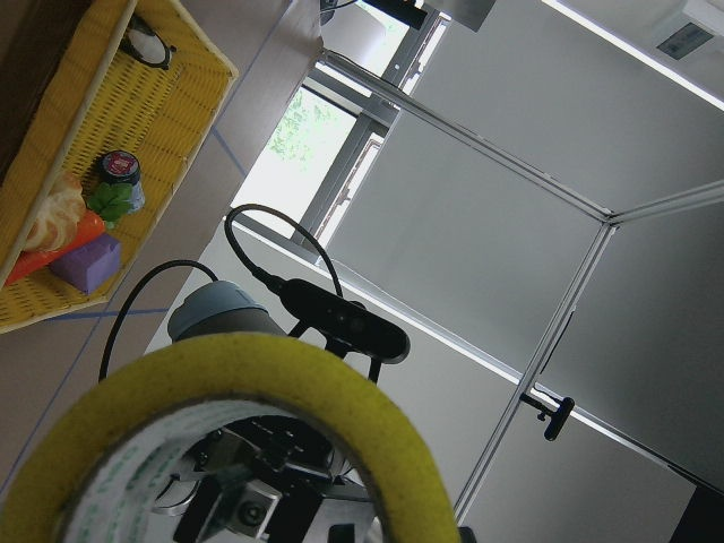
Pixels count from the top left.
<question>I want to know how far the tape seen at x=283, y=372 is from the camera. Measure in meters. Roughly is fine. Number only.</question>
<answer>0.12</answer>
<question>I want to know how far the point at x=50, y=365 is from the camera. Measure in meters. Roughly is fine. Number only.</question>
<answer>0.84</answer>
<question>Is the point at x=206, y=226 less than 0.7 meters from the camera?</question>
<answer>no</answer>
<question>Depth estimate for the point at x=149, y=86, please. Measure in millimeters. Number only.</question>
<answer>677</answer>
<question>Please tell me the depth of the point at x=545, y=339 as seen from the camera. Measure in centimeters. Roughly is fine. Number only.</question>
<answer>141</answer>
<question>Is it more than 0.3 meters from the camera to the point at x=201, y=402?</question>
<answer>no</answer>
